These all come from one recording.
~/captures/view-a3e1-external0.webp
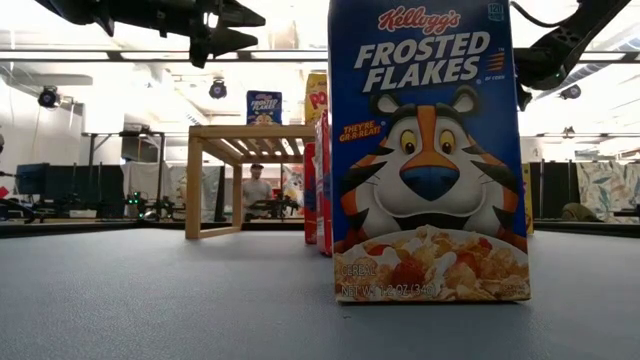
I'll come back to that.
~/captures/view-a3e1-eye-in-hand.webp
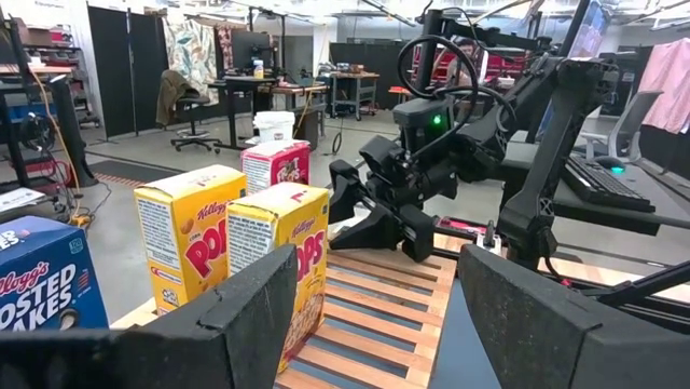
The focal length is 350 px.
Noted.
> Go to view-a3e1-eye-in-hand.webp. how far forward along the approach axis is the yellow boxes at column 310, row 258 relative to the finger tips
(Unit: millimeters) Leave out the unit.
129
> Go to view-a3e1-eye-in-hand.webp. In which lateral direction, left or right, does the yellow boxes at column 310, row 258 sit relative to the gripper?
left
